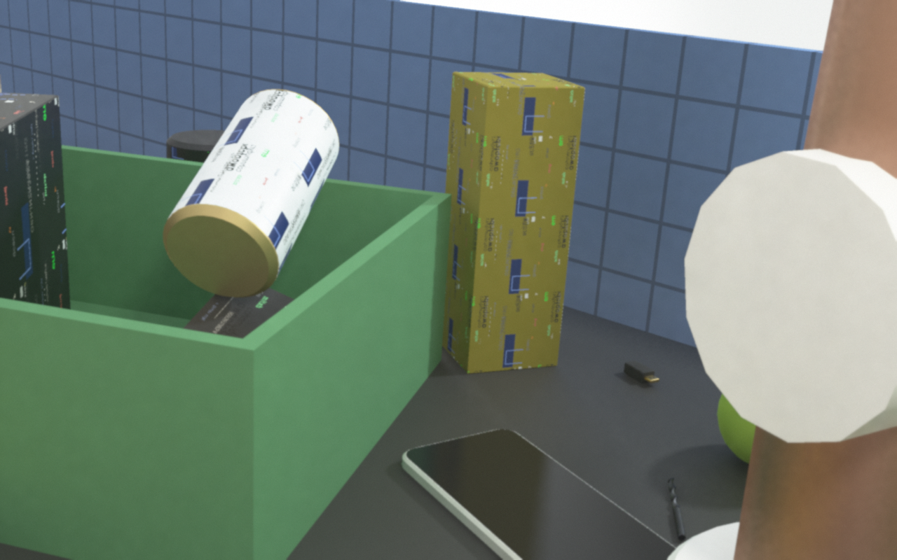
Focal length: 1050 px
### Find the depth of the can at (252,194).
564 mm

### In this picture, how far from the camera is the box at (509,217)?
693 mm

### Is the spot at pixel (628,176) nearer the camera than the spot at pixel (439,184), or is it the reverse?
the spot at pixel (628,176)

